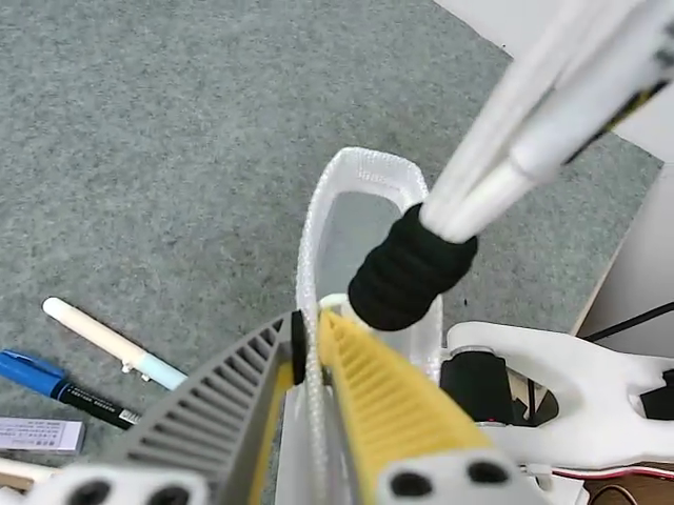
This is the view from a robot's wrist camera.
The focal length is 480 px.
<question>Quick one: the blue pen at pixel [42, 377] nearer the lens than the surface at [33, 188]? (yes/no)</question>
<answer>Yes</answer>
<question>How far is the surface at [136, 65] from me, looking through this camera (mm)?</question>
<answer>396</answer>
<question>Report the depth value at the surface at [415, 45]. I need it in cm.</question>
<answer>50</answer>
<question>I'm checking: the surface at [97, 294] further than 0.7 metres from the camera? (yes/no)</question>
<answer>No</answer>
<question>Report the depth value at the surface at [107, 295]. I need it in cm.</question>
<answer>31</answer>
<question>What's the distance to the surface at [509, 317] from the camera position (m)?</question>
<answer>0.38</answer>
